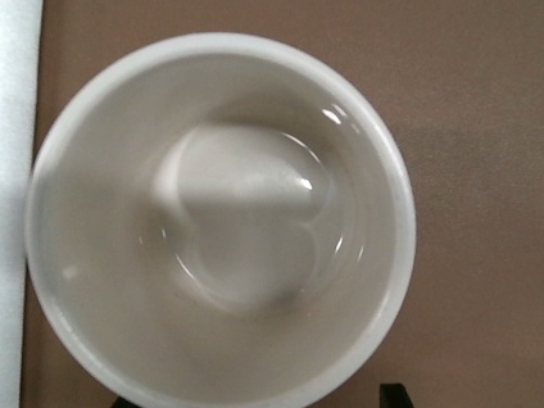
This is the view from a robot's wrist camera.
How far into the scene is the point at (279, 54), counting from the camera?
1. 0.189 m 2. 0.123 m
2
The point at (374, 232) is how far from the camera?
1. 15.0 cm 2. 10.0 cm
1
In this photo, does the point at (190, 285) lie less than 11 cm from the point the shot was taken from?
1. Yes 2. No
2
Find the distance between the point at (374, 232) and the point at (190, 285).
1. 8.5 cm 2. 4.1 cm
1
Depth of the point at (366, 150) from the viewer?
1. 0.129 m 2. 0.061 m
1
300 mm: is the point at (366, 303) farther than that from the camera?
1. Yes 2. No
2
